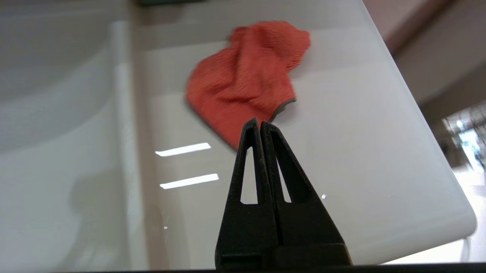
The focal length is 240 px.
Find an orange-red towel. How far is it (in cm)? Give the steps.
Position in the image: (240, 90)
Opposite edges: (205, 121), (300, 30)
Apparent size = √((300 - 205)² + (121 - 30)²) = 132 px
True size ≈ 17.2 cm
Distance from the camera = focal length · true size / apparent size = 240 · 17.2 / 132 = 31.3 cm
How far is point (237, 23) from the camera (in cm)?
36.5
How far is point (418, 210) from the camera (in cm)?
29.3
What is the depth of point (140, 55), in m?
0.324
